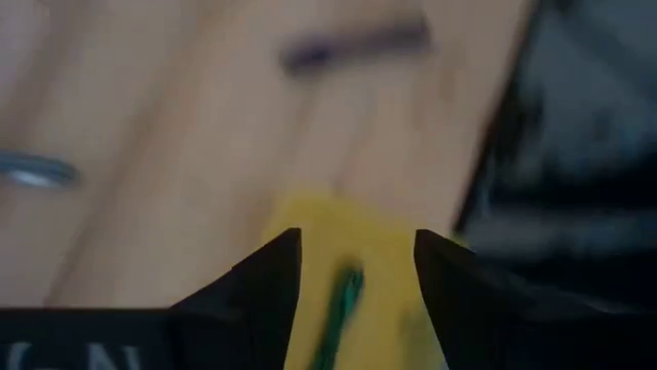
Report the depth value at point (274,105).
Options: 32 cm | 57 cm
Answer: 32 cm
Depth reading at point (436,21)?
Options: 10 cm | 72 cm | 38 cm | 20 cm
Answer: 38 cm
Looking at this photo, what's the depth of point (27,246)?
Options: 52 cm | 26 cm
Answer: 26 cm
